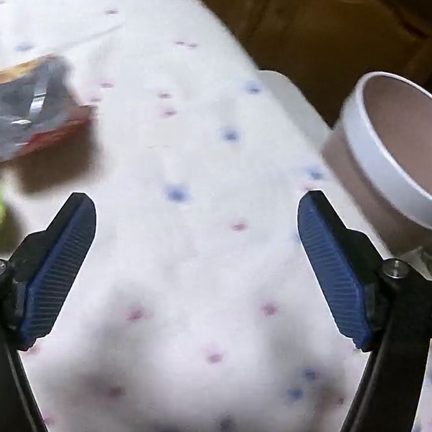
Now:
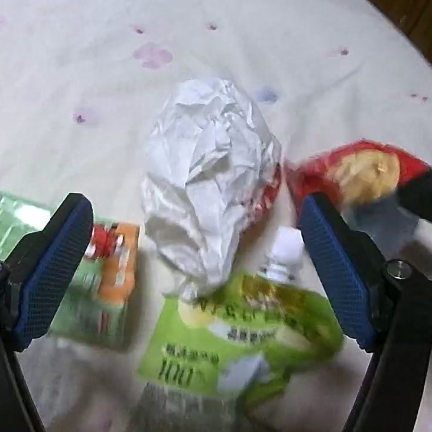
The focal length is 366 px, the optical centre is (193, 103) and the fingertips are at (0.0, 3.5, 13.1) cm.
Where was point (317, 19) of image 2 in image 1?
out of view
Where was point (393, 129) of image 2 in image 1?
[143, 71]
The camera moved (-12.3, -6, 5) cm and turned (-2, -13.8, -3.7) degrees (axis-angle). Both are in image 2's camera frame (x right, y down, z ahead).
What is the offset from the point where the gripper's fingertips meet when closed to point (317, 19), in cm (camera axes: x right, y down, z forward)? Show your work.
Same point in image 1: out of view, so can't triangulate
Depth by eye ≈ 33.5 cm
Right of the camera ≈ 12.0 cm
Down from the camera ≈ -8.2 cm
From the fingertips = (right, down, depth) − fingertips = (12.0, -8.2, 33.5) − (0.0, 3.5, 13.1) = (12.0, -11.7, 20.4) cm
Between the fingers? no
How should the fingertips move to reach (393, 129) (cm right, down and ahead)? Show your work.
Same point in image 1: (143, 71)
Lens distortion: too large to triangulate
Depth by eye ≈ 25.7 cm
Right of the camera ≈ 15.8 cm
Down from the camera ≈ 2.1 cm
From the fingertips = (right, down, depth) − fingertips = (15.8, 2.1, 25.7) − (0.0, 3.5, 13.1) = (15.8, -1.4, 12.6) cm
Between the fingers? no
